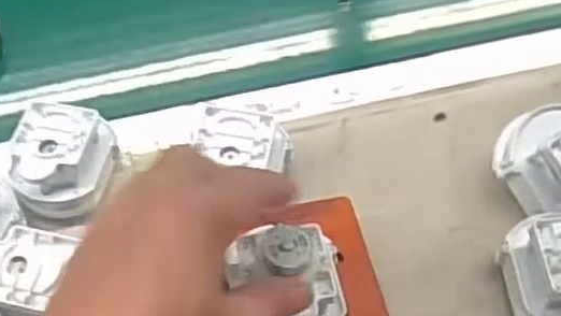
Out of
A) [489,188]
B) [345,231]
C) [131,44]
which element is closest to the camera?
[345,231]

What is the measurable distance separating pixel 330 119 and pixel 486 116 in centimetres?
9.9

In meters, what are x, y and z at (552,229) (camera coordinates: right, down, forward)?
(0.139, 0.037, 0.409)

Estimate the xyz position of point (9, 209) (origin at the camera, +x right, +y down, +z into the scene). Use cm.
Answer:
(-15.8, 3.0, 43.1)

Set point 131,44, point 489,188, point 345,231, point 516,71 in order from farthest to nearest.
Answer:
1. point 131,44
2. point 516,71
3. point 489,188
4. point 345,231

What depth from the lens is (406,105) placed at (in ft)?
1.689

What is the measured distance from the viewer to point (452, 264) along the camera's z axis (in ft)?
1.482

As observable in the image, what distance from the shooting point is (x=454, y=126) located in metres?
0.505

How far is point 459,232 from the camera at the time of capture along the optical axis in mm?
467

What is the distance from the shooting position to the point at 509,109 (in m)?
0.514

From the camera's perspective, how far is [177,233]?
0.919 feet

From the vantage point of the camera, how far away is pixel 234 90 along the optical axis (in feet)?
1.758

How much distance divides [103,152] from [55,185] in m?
0.036

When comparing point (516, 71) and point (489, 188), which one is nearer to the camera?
point (489, 188)

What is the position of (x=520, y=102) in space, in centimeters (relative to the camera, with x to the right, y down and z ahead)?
(15.5, -3.6, 51.8)

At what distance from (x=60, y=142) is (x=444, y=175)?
23.6 centimetres

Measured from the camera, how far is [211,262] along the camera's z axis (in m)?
0.283

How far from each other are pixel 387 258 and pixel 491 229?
6.5cm

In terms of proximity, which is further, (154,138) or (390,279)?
(154,138)

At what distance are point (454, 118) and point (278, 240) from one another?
0.627ft

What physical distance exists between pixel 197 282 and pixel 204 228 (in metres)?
0.021

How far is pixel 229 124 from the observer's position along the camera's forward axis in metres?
0.443

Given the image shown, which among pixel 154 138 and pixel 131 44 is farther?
pixel 131 44
